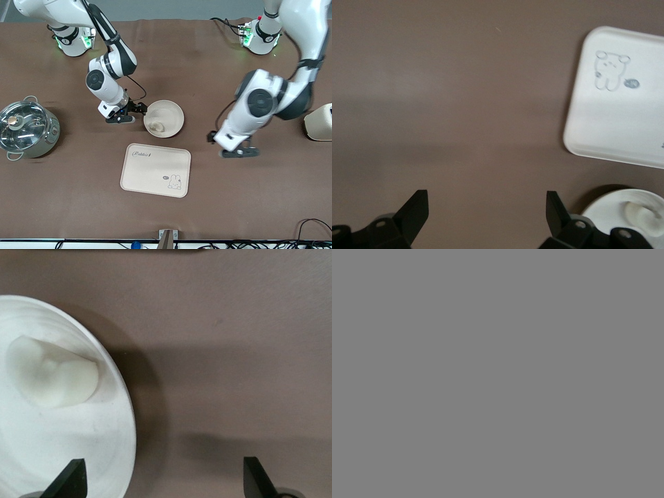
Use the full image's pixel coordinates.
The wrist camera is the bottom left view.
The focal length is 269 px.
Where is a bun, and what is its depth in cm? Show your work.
Location: (54, 380)
Endpoints: (5, 357), (91, 394)
Size in the image = √((91 - 5)² + (394 - 357)²) = 94 px
Real size ≈ 7.0 cm
Distance = focal length × real size / size in the image = 269 × 7.0 / 94 = 20.0 cm
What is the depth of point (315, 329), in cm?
17.0
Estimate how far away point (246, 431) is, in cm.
19.2
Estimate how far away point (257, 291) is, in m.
0.17
